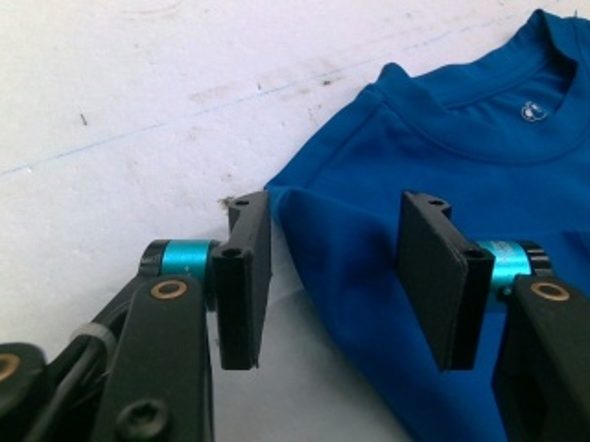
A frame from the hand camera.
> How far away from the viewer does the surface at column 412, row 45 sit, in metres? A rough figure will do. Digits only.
0.20
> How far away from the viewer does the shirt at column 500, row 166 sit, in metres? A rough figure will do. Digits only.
0.16
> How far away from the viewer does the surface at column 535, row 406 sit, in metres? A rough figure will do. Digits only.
0.06
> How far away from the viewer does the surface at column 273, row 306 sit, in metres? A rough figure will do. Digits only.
0.11
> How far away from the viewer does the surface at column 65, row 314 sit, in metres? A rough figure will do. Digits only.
0.10
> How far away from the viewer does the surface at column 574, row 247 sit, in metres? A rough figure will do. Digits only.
0.14
